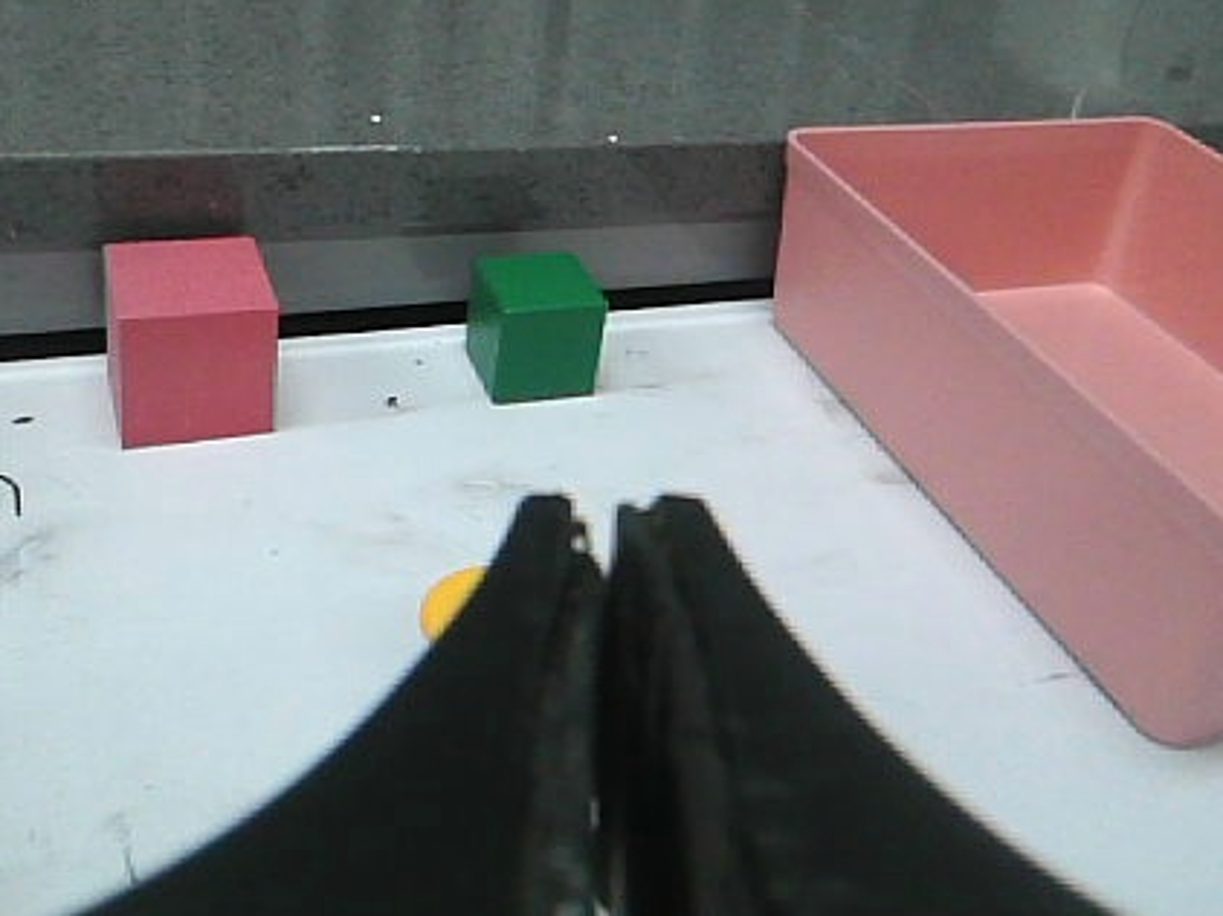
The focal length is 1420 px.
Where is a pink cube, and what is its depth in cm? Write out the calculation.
Pixel: (192, 308)
Edge pixels: (190, 242), (199, 439)
Size in pixels = sqrt((199 - 190)**2 + (439 - 242)**2) = 197 px
Actual size ~ 8.1 cm
Distance from the camera = focal length * actual size / size in pixels = 1420 * 8.1 / 197 = 58.4 cm
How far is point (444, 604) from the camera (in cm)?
40.3
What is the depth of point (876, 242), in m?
0.614
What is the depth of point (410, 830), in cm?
6.9
